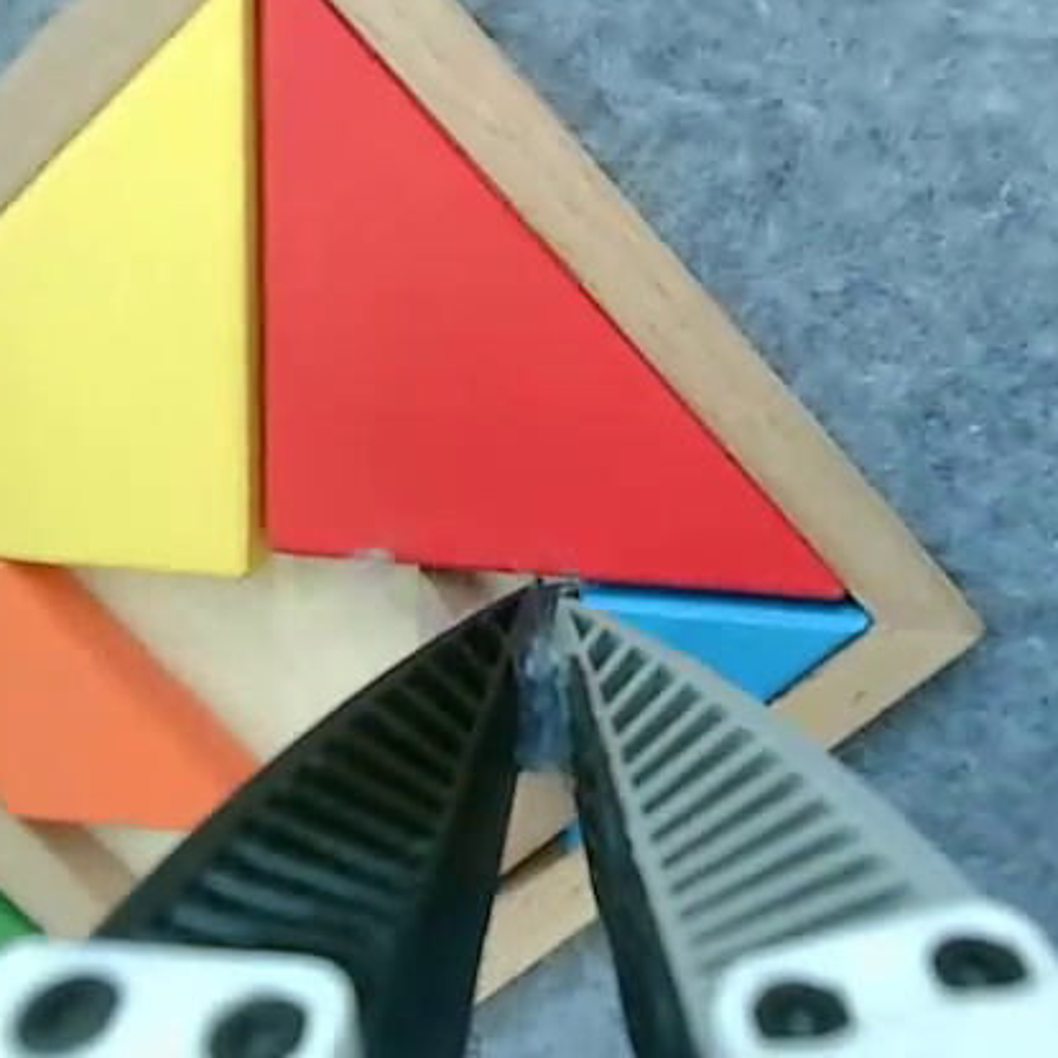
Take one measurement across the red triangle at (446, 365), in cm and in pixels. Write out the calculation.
True size ≈ 4.6 cm
Opposite edges: (266, 523), (559, 266)
Size in pixels = √((559 − 266)² + (523 − 266)²) = 390 px
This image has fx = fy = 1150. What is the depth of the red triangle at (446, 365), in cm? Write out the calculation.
Distance = focal length × true size ÷ size in pixels = 1150 × 4.6 ÷ 390 = 13.6 cm
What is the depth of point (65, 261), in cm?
13.0
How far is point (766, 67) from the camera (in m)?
0.13
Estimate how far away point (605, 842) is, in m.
0.10
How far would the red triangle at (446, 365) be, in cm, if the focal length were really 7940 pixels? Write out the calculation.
Distance = focal length × true size ÷ size in pixels = 7940 × 4.6 ÷ 390 = 93.7 cm
